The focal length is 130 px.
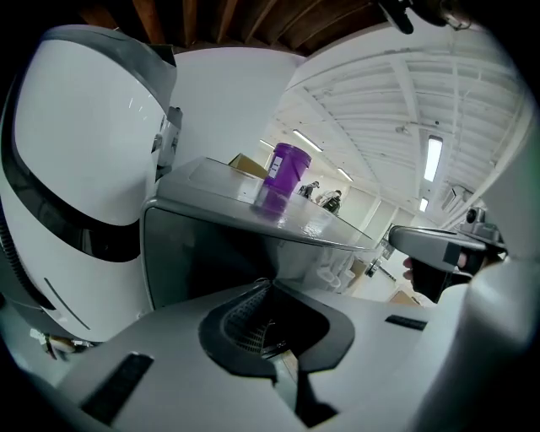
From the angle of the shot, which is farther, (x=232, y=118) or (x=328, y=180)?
(x=328, y=180)

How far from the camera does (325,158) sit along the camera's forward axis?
4.386 m

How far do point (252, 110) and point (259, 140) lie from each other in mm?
350

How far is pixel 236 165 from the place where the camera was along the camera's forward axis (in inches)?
35.52

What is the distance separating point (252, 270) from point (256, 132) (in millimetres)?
1563

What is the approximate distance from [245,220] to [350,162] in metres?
4.541

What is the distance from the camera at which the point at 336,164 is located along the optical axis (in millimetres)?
4432

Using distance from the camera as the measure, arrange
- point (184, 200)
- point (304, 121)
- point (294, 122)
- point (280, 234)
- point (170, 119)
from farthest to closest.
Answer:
1. point (294, 122)
2. point (304, 121)
3. point (170, 119)
4. point (280, 234)
5. point (184, 200)

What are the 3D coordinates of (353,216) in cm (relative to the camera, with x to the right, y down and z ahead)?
(370.5, 3.2, 501.5)

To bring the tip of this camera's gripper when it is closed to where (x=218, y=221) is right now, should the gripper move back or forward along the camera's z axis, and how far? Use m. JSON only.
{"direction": "back", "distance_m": 0.039}

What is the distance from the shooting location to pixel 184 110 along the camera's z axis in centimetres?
84.5

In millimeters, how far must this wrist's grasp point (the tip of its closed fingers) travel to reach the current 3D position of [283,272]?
8

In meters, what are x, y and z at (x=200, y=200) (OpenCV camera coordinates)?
(-0.044, -0.010, 0.075)

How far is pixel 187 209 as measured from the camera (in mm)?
62

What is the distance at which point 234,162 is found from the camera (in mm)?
939

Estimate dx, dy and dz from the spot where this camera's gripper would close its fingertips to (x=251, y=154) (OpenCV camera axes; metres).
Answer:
(-0.221, -0.774, 1.299)

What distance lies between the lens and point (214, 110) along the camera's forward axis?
0.973 metres

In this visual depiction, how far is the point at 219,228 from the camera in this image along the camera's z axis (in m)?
0.073

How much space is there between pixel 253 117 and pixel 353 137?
8.388ft

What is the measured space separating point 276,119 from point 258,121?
2.817 metres

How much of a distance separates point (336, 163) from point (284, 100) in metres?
3.051

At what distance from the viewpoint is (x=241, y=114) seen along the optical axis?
43.81 inches

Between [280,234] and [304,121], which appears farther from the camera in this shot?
[304,121]

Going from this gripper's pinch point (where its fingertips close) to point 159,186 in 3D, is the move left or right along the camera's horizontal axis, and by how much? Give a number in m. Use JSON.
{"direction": "left", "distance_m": 0.079}

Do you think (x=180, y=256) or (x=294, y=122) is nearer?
(x=180, y=256)

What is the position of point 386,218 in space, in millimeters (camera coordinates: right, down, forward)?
(4573, 94, 3897)

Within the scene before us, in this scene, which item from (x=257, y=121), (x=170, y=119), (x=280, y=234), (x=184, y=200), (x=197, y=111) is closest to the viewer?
(x=184, y=200)
